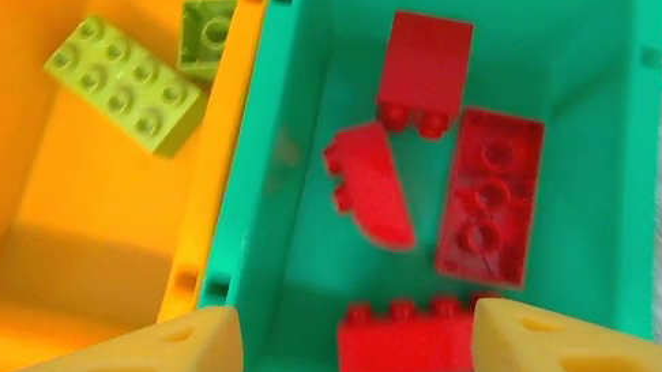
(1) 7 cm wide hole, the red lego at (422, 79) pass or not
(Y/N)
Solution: Y
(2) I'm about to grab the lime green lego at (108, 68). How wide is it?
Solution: 3.0 cm
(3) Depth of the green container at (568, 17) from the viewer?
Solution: 18.3 cm
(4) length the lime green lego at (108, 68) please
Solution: 6.7 cm
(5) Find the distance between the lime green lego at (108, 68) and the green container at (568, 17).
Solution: 18.2 cm
